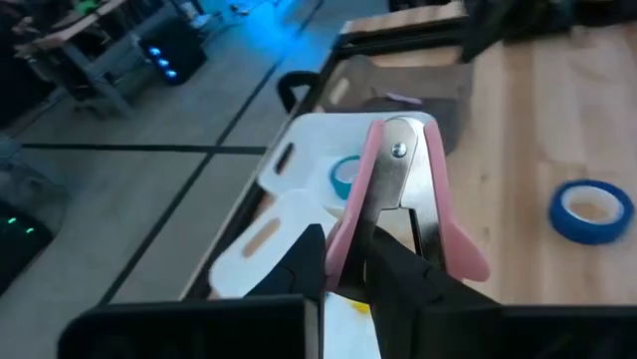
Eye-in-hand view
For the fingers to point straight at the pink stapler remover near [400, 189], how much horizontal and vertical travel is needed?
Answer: Right by 0.6 in and up by 0.7 in.
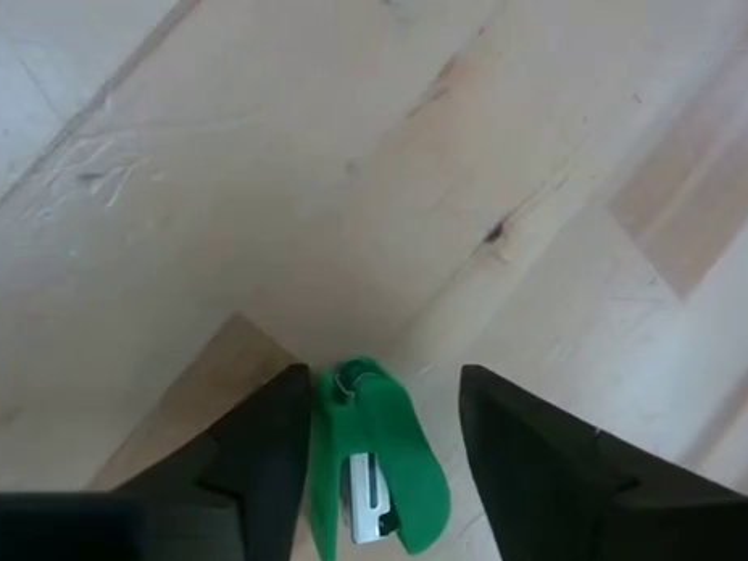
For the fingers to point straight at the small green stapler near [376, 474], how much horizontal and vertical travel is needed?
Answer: Left by 0.1 in and down by 0.4 in.
